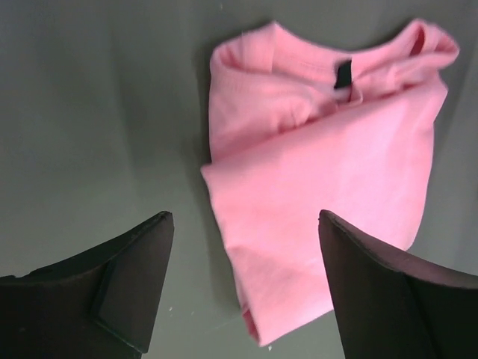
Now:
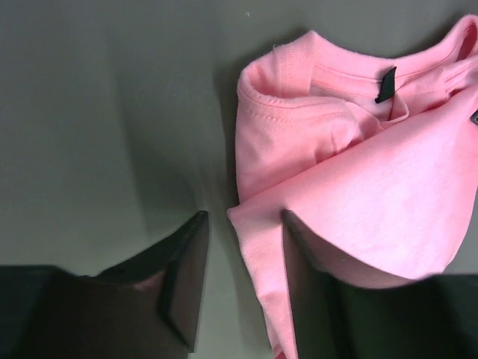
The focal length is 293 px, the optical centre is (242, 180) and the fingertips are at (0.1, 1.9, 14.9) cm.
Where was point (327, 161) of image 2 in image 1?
[288, 133]
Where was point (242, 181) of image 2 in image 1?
[214, 142]
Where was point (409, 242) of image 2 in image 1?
[363, 216]
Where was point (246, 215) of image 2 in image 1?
[216, 173]
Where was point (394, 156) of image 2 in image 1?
[348, 135]
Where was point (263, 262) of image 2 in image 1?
[231, 216]
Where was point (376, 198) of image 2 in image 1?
[331, 170]
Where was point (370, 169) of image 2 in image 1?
[325, 144]
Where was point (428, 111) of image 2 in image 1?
[381, 99]
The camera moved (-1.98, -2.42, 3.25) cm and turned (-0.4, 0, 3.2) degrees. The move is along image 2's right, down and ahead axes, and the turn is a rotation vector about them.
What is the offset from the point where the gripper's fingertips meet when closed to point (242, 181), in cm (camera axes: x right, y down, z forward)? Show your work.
Match in image 1: (214, 142)
Lens distortion: small
Corrected for the turn = (214, 142) rotated by (0.4, 0, -3.2) degrees = (212, 142)
Parallax in y = 142 - 181 = -39 px
Pixels from centre = 142 - 180 = -38 px
Depth = (focal length * move down - pixels from centre * move ahead) / parallax = (293 * (-2.42) - (-38) * 3.25) / (-39) = (-709.06 - (-123.5)) / (-39) = -585.56 / (-39) = 15.0 cm
Right of the camera = (x - centre x) * depth / focal length = (242 - 242) * 15.0 / 293 = 0.0 cm
Down from the camera = (y - centre y) * depth / focal length = (181 - 180) * 15.0 / 293 = 0.1 cm
From the fingertips = (right, down, depth) - fingertips = (0.0, 0.1, 15.0) - (0.1, 1.9, 14.9) = (-0.1, -1.8, 0.1) cm
Is that point where the fingertips would close? maybe
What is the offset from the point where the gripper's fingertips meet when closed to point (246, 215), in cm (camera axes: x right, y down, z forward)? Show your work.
Match in image 1: (216, 173)
Lens distortion: small
Corrected for the turn = (216, 173) rotated by (0.4, 0, -3.2) degrees = (216, 172)
Parallax in y = 172 - 215 = -43 px
Pixels from centre = 172 - 180 = -8 px
Depth = (focal length * move down - pixels from centre * move ahead) / parallax = (293 * (-2.42) - (-8) * 3.25) / (-43) = (-709.06 - (-26)) / (-43) = -683.06 / (-43) = 15.9 cm
Right of the camera = (x - centre x) * depth / focal length = (246 - 242) * 15.9 / 293 = 0.2 cm
Down from the camera = (y - centre y) * depth / focal length = (215 - 180) * 15.9 / 293 = 1.9 cm
From the fingertips = (right, down, depth) - fingertips = (0.2, 1.9, 15.9) - (0.1, 1.9, 14.9) = (0.1, 0.0, 1.0) cm
Is that point where the fingertips would close? maybe
